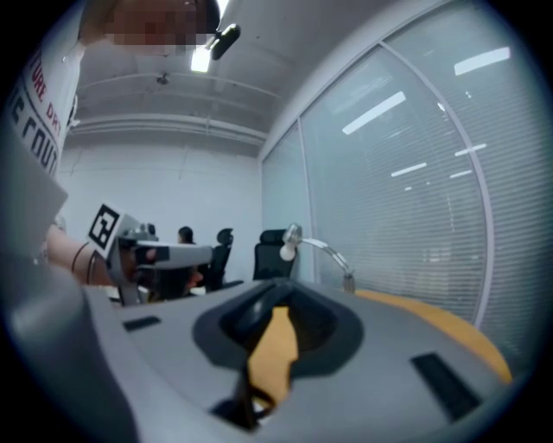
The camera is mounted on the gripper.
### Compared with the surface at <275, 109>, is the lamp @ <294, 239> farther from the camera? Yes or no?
No

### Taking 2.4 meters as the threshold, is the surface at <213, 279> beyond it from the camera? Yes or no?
No

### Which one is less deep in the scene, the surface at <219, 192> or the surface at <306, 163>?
Going with the surface at <306, 163>.

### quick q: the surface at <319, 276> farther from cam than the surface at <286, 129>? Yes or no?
No

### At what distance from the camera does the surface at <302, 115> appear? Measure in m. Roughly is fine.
Close to 1.2 meters.

